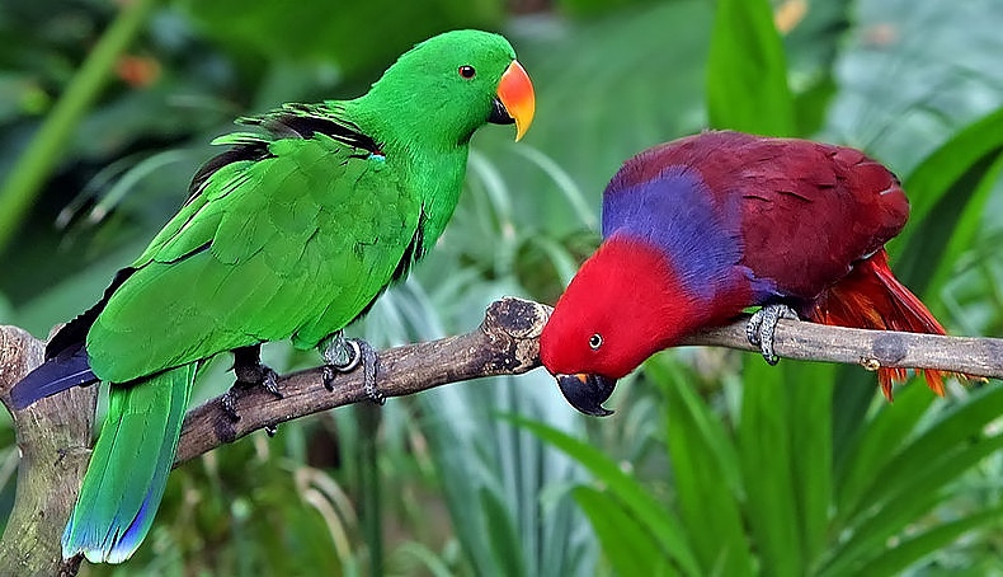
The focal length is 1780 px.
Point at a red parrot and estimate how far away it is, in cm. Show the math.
Location: (730, 257)
Endpoints: (555, 306), (905, 207)
Span in the image = sqrt((905 - 555)**2 + (306 - 207)**2) = 364 px
True span ~ 19.5 cm
Distance = focal length * true span / span in the image = 1780 * 19.5 / 364 = 95.4 cm
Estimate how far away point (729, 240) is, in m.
0.945
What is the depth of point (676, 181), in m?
0.961
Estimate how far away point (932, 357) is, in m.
0.795
